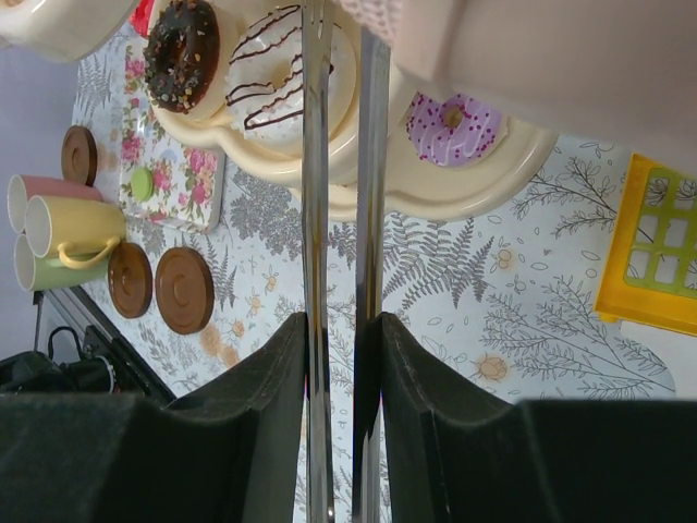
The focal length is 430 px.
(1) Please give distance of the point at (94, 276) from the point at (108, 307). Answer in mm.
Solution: 55 millimeters
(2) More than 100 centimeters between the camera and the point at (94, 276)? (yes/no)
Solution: no
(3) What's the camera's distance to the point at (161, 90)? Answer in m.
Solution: 0.26 meters
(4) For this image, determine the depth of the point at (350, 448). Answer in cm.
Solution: 40 centimeters
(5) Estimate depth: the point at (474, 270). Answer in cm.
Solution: 32 centimeters
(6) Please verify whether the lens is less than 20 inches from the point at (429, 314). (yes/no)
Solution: yes
